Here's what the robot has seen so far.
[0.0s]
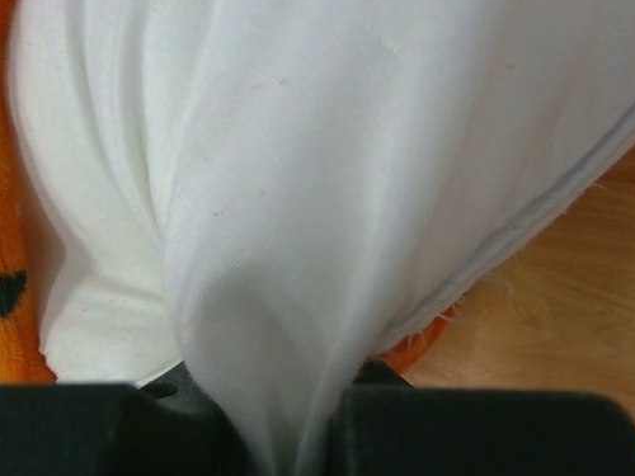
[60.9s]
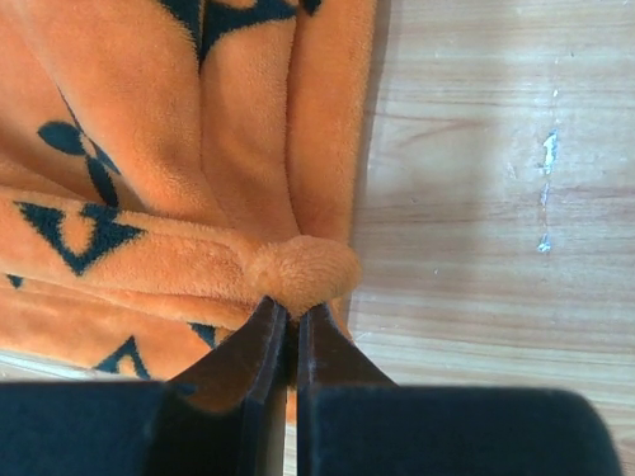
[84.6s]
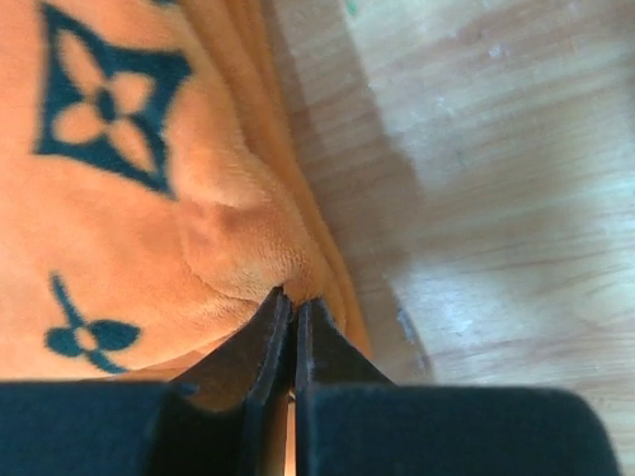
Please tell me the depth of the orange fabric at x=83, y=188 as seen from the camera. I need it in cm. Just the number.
19.4
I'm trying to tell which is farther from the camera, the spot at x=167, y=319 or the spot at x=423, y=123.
spot at x=167, y=319
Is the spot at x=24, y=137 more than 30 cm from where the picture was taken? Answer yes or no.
No.
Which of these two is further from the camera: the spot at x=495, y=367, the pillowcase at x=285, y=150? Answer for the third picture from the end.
spot at x=495, y=367
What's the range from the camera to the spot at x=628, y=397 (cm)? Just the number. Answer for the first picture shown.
23.9
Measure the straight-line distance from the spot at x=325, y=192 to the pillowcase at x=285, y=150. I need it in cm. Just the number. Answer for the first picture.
1.2
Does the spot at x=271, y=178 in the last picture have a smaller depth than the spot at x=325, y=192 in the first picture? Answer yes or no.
No.
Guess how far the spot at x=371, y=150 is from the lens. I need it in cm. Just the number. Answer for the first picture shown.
10.0
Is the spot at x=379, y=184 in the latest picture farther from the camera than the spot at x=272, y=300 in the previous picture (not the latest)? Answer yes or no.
Yes.
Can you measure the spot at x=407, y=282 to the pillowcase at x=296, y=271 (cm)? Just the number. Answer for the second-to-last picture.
7.2
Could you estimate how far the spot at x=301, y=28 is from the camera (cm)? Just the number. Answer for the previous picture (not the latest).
16.7
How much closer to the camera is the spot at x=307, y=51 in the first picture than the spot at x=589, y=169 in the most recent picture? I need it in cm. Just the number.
2.5
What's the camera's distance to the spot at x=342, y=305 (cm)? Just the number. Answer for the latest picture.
16.4
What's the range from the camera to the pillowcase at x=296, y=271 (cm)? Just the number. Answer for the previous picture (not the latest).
13.2
